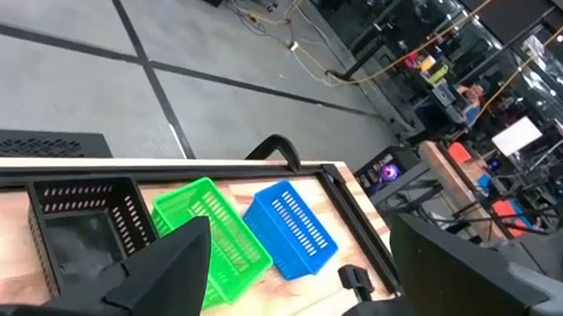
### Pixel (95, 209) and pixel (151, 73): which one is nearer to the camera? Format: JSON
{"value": "pixel (95, 209)"}

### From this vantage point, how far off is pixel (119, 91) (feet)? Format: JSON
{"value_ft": 6.2}

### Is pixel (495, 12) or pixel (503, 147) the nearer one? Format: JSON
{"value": "pixel (503, 147)"}

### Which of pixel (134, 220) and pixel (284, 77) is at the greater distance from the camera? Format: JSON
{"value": "pixel (284, 77)"}

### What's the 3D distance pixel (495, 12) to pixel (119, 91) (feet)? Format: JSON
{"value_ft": 13.6}

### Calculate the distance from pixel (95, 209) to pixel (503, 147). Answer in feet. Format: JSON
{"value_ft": 9.4}

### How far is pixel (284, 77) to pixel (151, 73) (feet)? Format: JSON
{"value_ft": 5.2}

